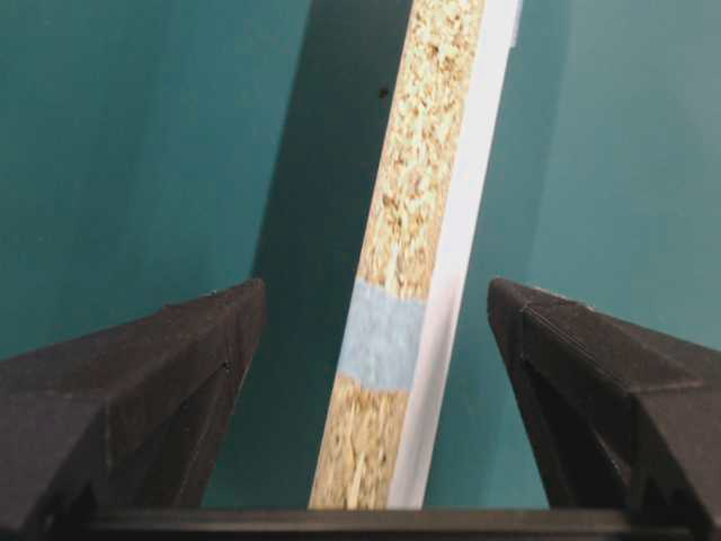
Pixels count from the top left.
What's the z-distance of the point at (616, 67) from the camera?
A) 19 cm B) 12 cm
A

Seen from the camera, which is farther off, the point at (635, 231) or the point at (29, 310)?
A) the point at (29, 310) B) the point at (635, 231)
A

Depth reading at the point at (444, 54)?
A) 25 cm B) 15 cm
B

Depth estimate for the point at (660, 46), please.
A) 19 cm B) 30 cm C) 12 cm
A

What's the distance to the point at (718, 43) from the camera position?
A) 19 cm B) 33 cm
A

Estimate how far from the lens the point at (288, 448) is.
A) 10 cm B) 20 cm
B

Tell me the distance between the point at (288, 448) and the point at (29, 310).
A) 9 cm B) 19 cm
A

Distance, the point at (616, 67) to the point at (635, 231)?
A) 7 cm B) 4 cm
B

